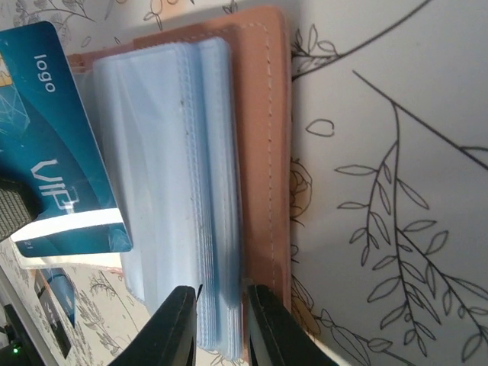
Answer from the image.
Prompt: If you're looking at the leather near column 266, row 137 in the image and want to look at the blue VIP credit card near column 25, row 146 next, which way do you shift your gaze, left or right?
(A) left
(B) right
Response: A

Prompt: If a robot asked for the item further left, in the camera's view, chose wrongly, which did it take, the leather near column 266, row 137 or the blue VIP credit card near column 25, row 146?
(A) the blue VIP credit card
(B) the leather
Response: B

